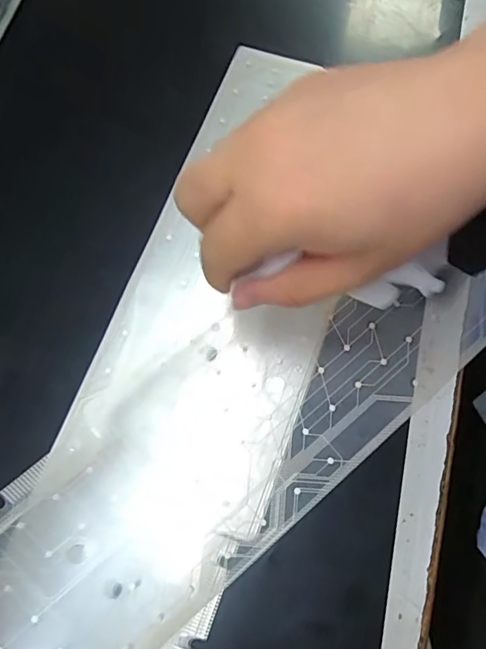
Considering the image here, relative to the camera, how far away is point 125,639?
221 mm

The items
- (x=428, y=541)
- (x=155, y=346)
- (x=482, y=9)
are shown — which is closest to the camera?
(x=428, y=541)

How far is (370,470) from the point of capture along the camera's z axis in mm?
231

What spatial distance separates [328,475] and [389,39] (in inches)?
12.15

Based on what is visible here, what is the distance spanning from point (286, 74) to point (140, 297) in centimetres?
16.9

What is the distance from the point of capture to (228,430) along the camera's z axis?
0.25 meters

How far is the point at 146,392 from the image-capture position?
0.26m

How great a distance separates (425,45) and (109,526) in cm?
36.9

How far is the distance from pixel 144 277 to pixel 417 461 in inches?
7.02

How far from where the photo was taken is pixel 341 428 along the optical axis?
238 mm

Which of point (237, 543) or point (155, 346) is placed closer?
point (237, 543)

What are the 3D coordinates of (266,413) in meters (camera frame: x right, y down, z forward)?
(0.015, 0.050, 0.246)

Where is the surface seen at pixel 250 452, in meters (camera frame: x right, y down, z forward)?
(0.006, 0.070, 0.241)

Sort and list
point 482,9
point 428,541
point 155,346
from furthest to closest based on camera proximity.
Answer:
point 482,9
point 155,346
point 428,541

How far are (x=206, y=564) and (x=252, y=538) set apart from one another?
2.5 centimetres

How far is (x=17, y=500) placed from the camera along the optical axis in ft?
0.74

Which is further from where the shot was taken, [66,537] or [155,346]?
[155,346]

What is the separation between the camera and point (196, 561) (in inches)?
8.94

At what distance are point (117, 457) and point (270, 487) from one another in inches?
3.07

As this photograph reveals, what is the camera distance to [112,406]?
253 mm

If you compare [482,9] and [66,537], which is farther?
[482,9]

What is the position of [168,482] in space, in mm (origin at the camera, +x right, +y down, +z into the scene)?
(-35, 84, 241)

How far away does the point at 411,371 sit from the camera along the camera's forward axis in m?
0.24
